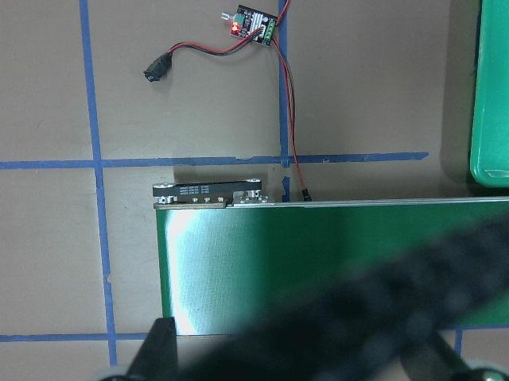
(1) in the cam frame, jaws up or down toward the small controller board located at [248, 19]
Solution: up
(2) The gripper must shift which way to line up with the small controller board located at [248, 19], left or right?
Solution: left
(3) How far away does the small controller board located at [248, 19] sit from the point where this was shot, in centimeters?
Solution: 44.3 cm
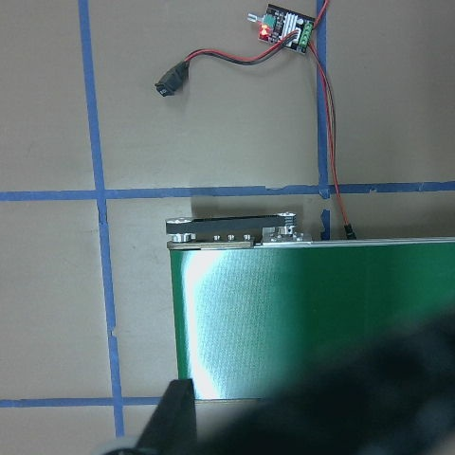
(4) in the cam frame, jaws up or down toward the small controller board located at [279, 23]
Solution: up
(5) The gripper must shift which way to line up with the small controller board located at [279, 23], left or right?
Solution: left
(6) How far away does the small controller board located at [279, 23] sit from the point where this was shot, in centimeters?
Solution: 44.2 cm
